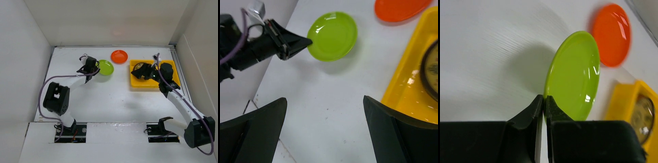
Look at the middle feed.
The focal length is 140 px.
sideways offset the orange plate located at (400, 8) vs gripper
19 cm right

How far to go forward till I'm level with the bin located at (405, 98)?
8 cm

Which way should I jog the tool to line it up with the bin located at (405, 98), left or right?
Right

